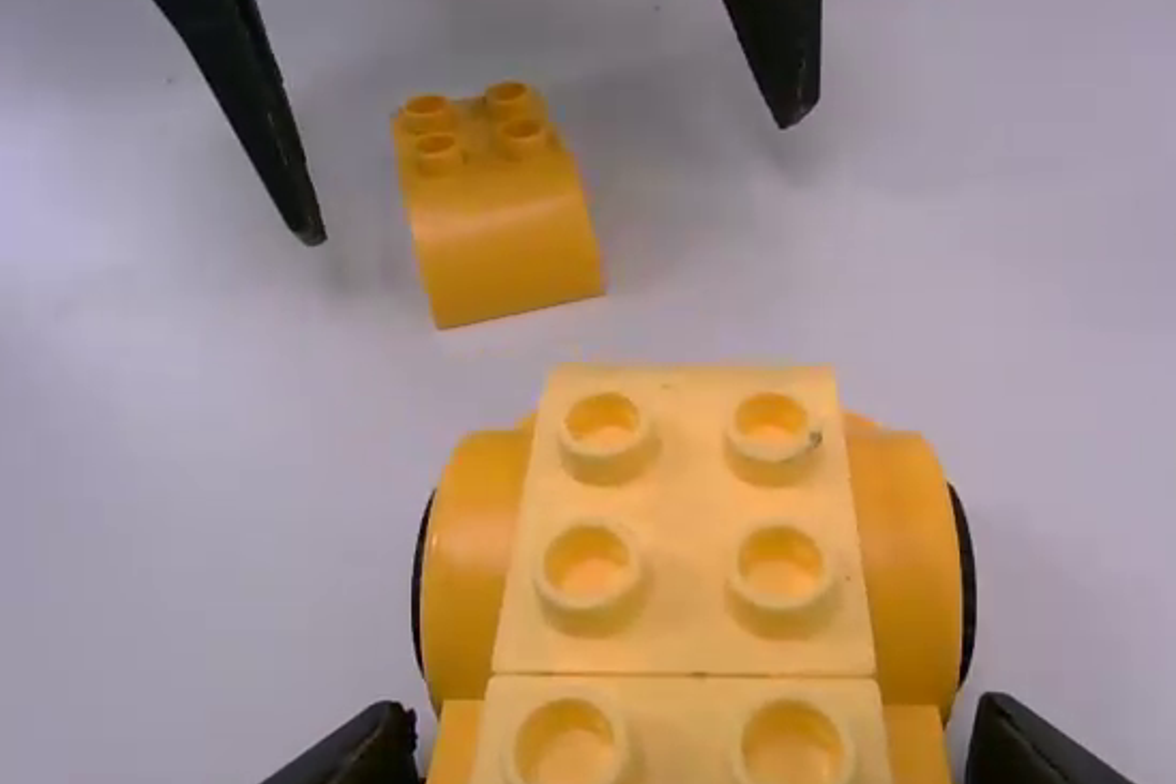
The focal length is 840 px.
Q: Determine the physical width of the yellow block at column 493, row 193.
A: 3.1 cm
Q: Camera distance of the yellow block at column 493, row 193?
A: 15.2 cm
